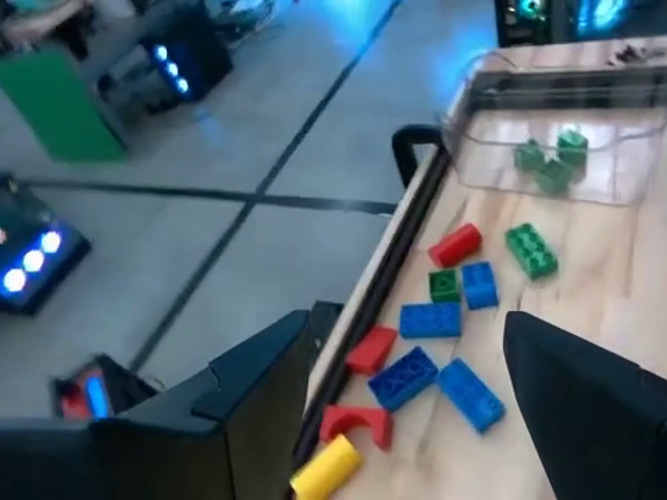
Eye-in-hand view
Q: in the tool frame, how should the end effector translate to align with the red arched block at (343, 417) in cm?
3.6 centimeters left, 23.0 centimeters down
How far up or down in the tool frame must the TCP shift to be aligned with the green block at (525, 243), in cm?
10.4 centimeters down
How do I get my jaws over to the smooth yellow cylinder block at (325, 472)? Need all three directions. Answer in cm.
5.0 centimeters left, 25.8 centimeters down, 20.6 centimeters forward
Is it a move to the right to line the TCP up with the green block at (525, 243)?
yep
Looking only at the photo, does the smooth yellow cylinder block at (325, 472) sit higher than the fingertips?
nope
